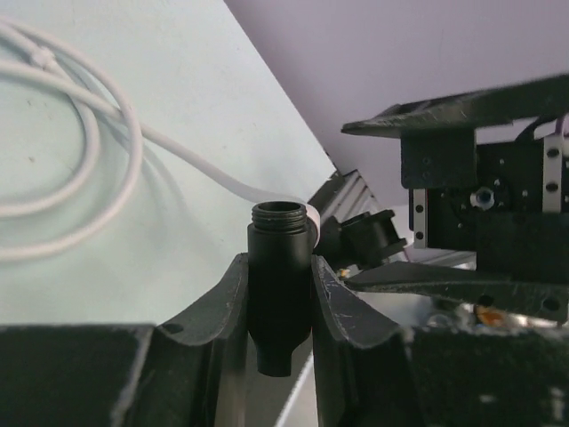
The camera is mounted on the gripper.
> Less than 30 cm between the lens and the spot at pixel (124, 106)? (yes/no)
no
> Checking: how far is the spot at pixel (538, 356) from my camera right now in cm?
About 3.7 cm.
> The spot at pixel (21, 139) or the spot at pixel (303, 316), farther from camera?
The spot at pixel (21, 139).
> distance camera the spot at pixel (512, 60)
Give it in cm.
Roughly 60.6 cm.
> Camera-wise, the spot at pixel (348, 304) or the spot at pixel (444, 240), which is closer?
The spot at pixel (348, 304) is nearer the lens.
